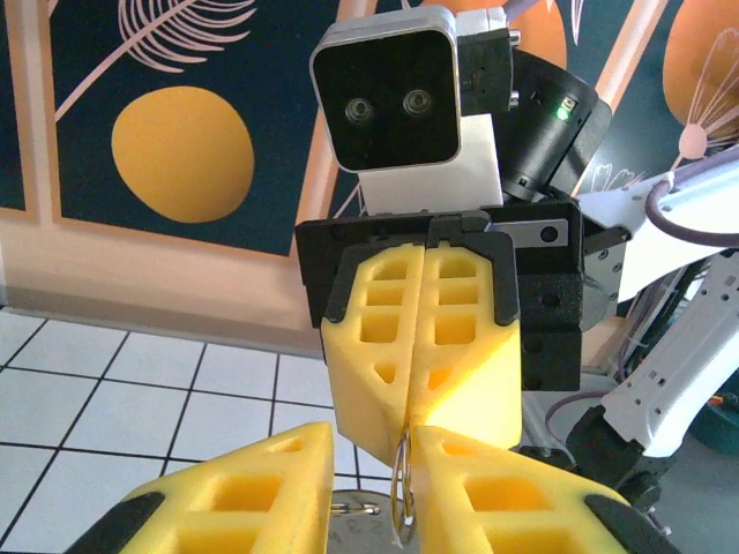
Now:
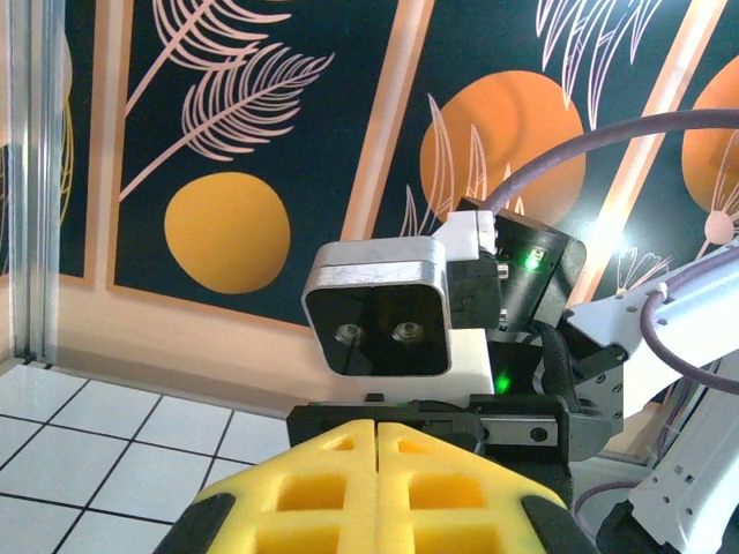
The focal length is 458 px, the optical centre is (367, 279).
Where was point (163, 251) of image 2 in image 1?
[113, 177]
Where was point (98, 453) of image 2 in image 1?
[67, 392]
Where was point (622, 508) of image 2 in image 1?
[595, 411]
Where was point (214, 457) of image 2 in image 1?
[190, 390]
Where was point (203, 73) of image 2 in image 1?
out of view
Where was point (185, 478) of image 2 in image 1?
[162, 411]
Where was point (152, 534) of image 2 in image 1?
[134, 469]
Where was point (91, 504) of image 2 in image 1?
[65, 444]
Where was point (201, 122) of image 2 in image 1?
[142, 26]
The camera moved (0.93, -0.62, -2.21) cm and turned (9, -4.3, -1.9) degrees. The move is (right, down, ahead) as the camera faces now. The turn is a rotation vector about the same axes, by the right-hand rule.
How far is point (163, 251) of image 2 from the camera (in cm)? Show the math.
Match in image 1: (113, 177)
Lens distortion: small
Without the rotation = (113, 177) rotated by (-9, 4.3, 1.9) degrees = (163, 246)
Shift in y = 246 - 251 = -5 px, too small to triangulate
Depth by eye ≈ 65.3 cm
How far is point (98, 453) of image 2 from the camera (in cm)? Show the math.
Match in image 1: (67, 392)
Lens distortion: small
Without the rotation = (67, 392) rotated by (-9, 4.3, 1.9) degrees = (96, 455)
Shift in x = 96 - 98 = -2 px, too small to triangulate
Depth by eye ≈ 51.9 cm
